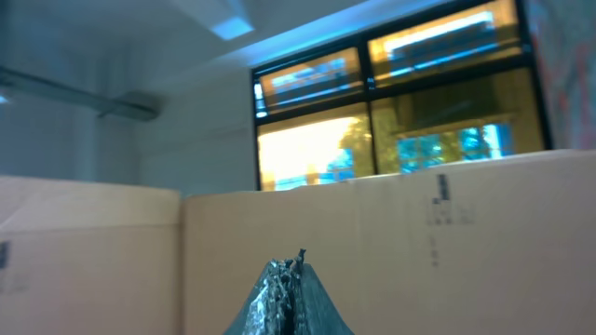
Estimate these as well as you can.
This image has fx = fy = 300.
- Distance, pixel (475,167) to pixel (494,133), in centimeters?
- 212.9cm
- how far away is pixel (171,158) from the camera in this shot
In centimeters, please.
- 364.1cm
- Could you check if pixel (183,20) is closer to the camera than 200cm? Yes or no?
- No
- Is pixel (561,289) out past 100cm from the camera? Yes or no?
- No
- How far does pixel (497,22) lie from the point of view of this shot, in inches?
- 97.4in
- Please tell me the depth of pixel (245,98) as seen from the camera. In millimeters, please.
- 3336mm
